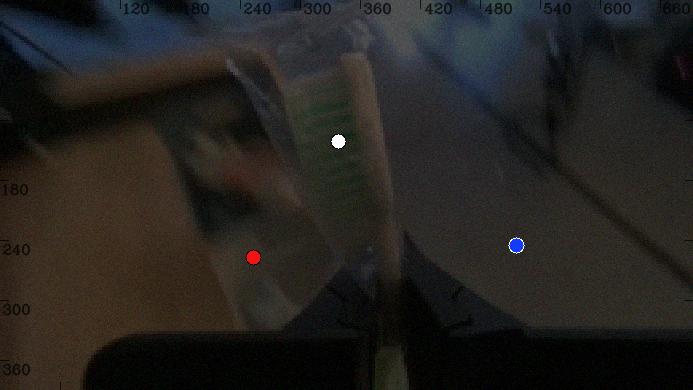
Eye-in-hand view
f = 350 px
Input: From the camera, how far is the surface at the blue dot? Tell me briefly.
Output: 140 centimeters.
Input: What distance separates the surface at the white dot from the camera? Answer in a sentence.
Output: The camera is 8 centimeters from the surface at the white dot.
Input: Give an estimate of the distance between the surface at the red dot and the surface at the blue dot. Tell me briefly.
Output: Estimated: 132 centimeters.
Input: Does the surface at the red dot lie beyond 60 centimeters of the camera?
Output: No
